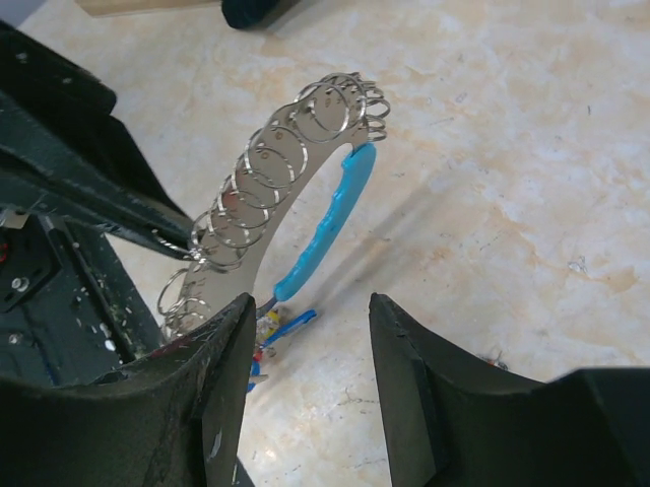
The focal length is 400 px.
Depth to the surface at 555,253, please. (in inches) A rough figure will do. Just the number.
11
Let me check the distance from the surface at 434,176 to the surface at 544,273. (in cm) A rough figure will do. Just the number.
10
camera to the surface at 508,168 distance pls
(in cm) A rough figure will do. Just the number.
29
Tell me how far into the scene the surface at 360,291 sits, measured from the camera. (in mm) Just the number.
295
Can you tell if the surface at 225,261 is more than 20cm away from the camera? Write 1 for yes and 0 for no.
0
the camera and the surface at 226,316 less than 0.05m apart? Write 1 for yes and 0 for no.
0
